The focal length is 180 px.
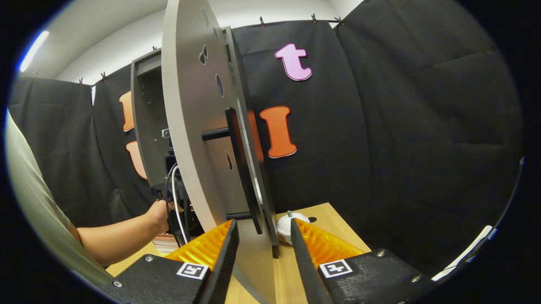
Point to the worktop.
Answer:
(331, 225)

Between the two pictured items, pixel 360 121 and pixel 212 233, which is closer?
pixel 212 233

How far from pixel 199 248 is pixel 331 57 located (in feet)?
3.968

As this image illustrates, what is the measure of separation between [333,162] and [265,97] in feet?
1.864

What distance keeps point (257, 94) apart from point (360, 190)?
91.1 cm

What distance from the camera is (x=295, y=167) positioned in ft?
3.180

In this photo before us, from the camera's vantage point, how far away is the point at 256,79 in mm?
903

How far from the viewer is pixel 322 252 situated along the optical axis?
7.6 centimetres

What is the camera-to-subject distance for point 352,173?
989 mm

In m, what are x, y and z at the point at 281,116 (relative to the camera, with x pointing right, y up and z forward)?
(0.064, 0.217, 0.938)

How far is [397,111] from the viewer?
30.76 inches

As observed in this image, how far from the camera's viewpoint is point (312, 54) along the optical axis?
3.061ft

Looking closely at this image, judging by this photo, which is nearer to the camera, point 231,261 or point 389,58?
point 231,261

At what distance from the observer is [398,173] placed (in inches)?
33.50

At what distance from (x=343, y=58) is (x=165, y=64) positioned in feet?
3.903

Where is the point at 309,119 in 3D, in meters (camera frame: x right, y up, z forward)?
(0.218, 0.203, 0.948)

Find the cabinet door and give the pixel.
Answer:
(195, 121)

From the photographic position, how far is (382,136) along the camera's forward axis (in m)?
0.894

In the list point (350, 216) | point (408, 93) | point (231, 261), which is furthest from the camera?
point (350, 216)
